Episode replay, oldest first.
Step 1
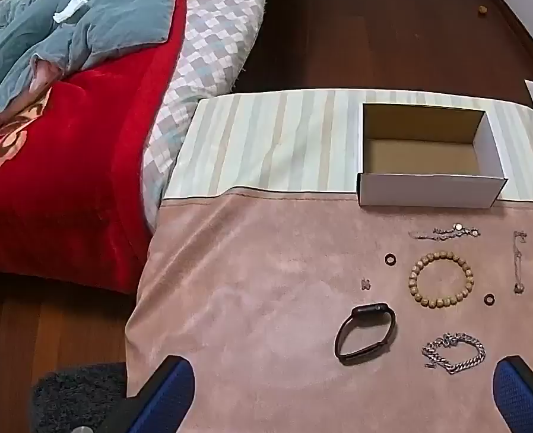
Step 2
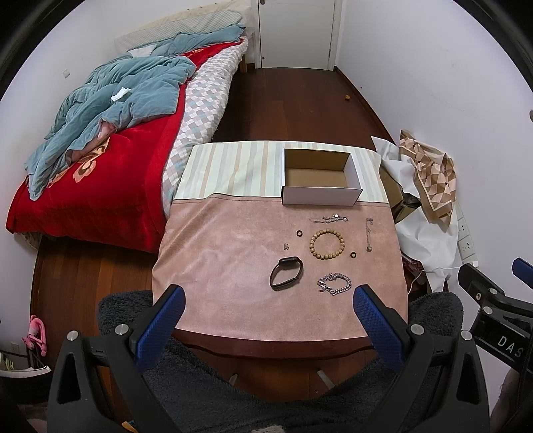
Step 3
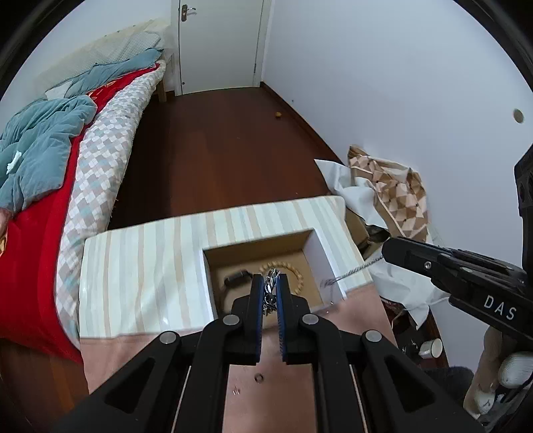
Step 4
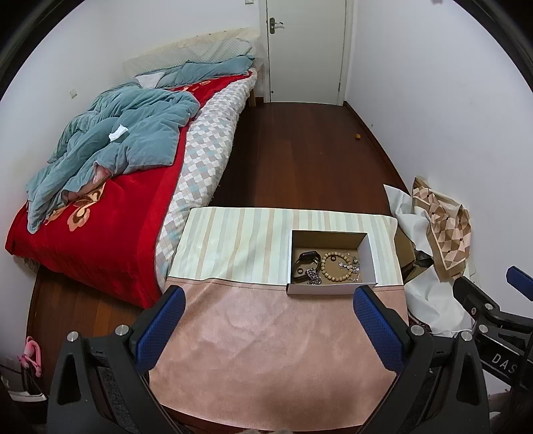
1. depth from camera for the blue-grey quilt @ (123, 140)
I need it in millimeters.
602 millimeters
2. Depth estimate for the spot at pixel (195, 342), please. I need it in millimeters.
353 millimeters
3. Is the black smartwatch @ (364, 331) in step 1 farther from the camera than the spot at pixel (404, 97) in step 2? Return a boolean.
False
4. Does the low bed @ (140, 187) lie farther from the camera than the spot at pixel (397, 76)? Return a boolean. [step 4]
False
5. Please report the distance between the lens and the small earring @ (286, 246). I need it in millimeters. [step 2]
428 millimeters
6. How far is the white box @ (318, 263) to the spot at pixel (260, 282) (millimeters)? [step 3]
219 millimeters
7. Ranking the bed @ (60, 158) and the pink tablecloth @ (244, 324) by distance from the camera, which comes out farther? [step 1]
The bed
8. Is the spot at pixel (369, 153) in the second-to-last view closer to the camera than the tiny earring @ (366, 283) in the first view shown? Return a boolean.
False
